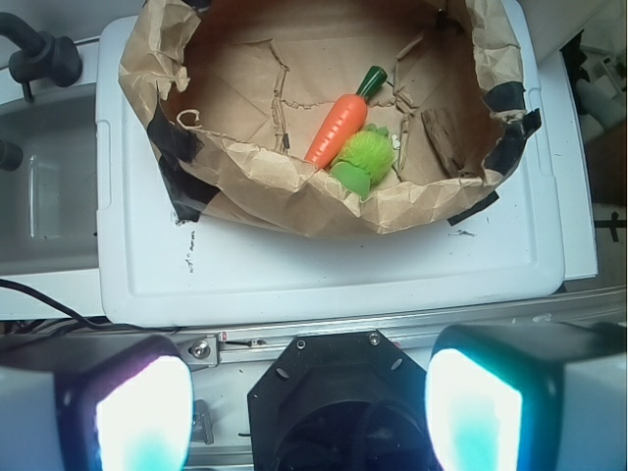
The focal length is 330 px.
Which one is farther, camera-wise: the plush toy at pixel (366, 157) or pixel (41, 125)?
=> Pixel (41, 125).
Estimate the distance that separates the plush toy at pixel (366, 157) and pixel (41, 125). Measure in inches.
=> 13.2 inches.
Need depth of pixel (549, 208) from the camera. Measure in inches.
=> 11.5 inches.
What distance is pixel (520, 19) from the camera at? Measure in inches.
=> 11.3 inches.
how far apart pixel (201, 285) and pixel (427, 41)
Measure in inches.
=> 12.1 inches.
